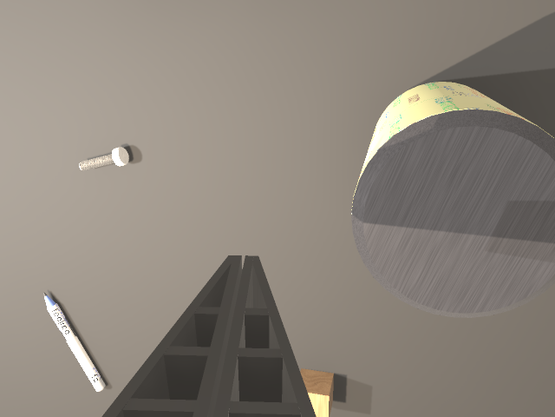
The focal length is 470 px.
Is the block near x=319, y=390 nearer than 40 centimetres to the camera or not?

yes

In three-dimensional space, how far apart are the spot at x=146, y=228 and the pen near x=74, y=344? Round it.

about 12 centimetres

Please determine how far apart the can near x=457, y=203 and the spot at x=348, y=183 are. Round it.

about 13 centimetres

The bolt near x=114, y=157 vs the pen near x=74, y=344, which is nearer the lens?

the bolt

Going by depth from the camera, is the spot at x=394, y=308 the nearer one relative to the can near x=457, y=203?

no

Between the block near x=319, y=390 and the bolt near x=114, y=157, how far is it? Round it.

about 19 centimetres

